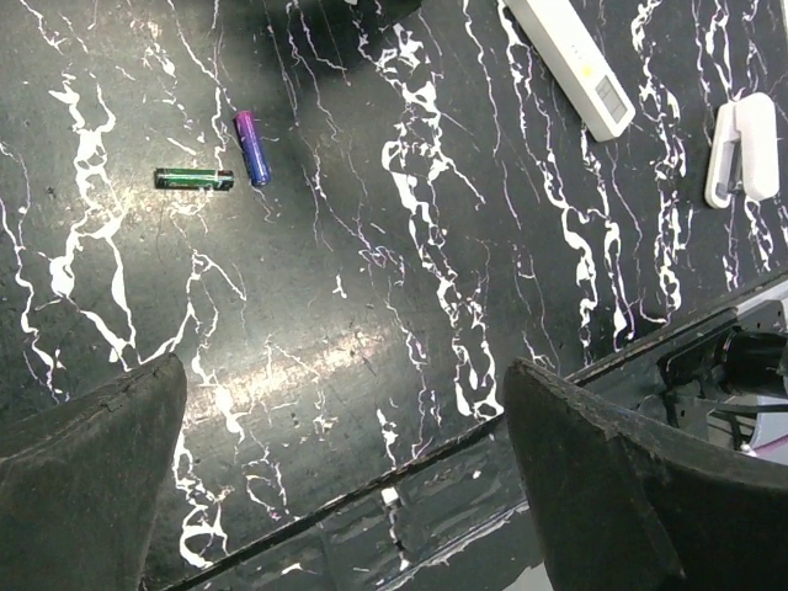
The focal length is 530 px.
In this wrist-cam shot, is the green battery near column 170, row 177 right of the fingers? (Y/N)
N.
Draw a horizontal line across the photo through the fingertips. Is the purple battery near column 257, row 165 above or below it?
The purple battery near column 257, row 165 appears above the fingertips in the photo.
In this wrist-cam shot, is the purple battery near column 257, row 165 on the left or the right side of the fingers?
For the purple battery near column 257, row 165, it's left.
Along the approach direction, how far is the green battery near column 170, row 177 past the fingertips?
The green battery near column 170, row 177: 160 mm.
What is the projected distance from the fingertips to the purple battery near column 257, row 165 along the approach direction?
181 mm along the approach axis.
